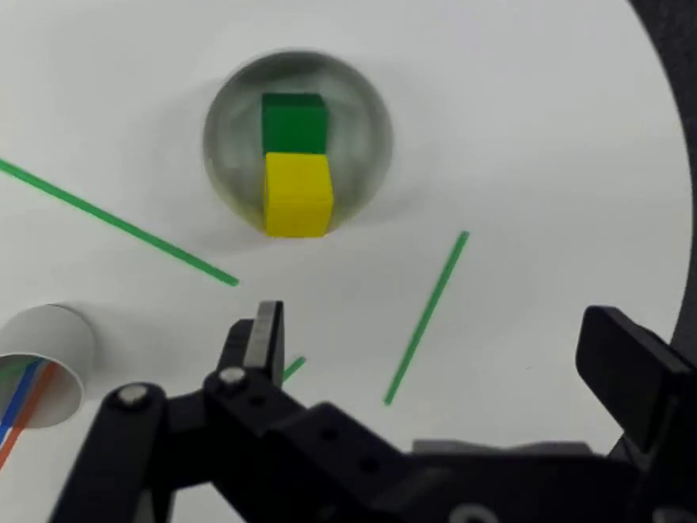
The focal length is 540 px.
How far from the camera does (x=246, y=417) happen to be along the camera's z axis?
3.96 inches

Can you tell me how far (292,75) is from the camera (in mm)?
456

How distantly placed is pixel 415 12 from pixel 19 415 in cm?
50.0

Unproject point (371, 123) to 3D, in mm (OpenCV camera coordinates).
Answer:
(19, -117, 462)

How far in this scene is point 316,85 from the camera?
466mm

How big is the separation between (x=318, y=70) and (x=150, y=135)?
0.518 feet

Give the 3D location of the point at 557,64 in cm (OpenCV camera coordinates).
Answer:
(19.5, -18.4, 52.0)

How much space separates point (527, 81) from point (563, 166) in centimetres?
10.4

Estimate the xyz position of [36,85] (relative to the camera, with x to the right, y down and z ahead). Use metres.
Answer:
(-0.255, -0.144, 0.432)

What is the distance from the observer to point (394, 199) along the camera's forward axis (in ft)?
1.81

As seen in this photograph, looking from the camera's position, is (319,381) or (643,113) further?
(319,381)

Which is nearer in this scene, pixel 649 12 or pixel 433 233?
pixel 433 233

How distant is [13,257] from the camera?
0.49 metres

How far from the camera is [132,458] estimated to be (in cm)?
8.8

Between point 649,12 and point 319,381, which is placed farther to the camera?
point 649,12

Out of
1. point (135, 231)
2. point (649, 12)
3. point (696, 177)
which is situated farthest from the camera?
point (696, 177)

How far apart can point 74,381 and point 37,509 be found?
0.852ft

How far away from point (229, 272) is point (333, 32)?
9.84 inches

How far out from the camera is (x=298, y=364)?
628 mm

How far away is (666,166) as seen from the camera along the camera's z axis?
0.60 m

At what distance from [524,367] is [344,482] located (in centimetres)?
67.3

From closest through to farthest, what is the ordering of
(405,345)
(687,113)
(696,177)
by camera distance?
1. (405,345)
2. (687,113)
3. (696,177)

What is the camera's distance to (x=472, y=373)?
0.69m
